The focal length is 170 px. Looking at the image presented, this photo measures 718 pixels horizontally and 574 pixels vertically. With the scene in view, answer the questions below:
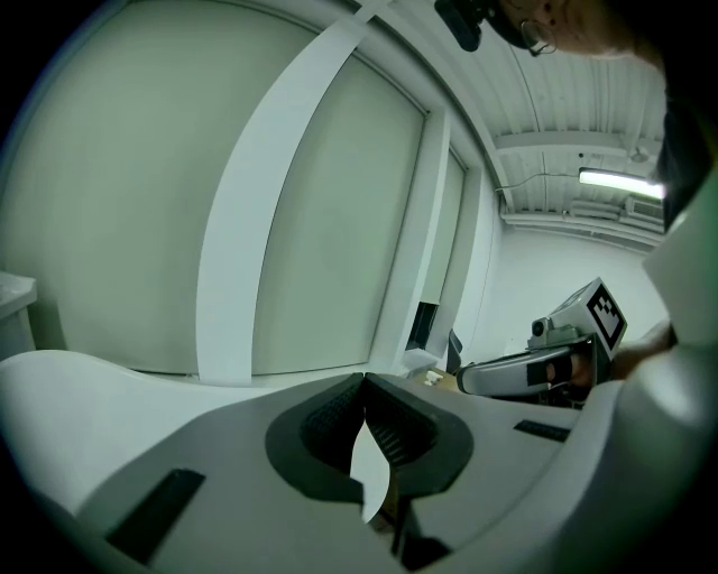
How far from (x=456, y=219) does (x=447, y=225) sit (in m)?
0.236

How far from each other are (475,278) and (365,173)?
1.673 meters

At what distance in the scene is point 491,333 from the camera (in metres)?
2.432

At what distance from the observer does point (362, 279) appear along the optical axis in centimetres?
107.0

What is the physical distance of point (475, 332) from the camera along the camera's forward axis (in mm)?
2236

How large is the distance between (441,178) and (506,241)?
244.1 cm

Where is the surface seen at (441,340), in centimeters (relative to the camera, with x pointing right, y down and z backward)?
(87.8, 57.1, -169.8)

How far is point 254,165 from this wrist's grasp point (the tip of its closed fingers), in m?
0.698

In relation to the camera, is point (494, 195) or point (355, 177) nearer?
point (355, 177)

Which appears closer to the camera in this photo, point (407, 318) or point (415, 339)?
point (407, 318)

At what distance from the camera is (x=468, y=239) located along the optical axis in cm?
162.0

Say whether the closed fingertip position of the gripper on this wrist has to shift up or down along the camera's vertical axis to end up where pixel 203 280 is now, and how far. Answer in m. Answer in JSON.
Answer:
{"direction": "up", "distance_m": 0.077}

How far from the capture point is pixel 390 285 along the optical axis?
1.193m

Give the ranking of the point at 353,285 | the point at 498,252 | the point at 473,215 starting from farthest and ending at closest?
the point at 498,252 > the point at 473,215 > the point at 353,285

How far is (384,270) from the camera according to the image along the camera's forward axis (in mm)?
1163

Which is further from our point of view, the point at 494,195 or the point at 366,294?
the point at 494,195

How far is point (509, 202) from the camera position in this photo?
6.566ft

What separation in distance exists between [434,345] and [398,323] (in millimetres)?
935

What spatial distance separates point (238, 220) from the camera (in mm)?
472

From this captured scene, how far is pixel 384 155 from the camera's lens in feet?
3.125

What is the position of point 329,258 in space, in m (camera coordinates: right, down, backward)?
(-0.170, -0.161, -0.902)

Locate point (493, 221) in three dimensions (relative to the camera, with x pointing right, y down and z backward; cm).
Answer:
(186.4, -93.9, -194.0)

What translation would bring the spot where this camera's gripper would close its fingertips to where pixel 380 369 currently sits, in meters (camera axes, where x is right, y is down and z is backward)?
(0.140, 0.544, -1.053)

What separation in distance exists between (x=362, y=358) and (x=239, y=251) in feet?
3.517

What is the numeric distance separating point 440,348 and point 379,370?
899 mm

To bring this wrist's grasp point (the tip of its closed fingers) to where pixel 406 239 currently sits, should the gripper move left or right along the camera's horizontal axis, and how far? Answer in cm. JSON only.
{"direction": "right", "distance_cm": 31.5}

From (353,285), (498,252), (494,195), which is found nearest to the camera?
(353,285)
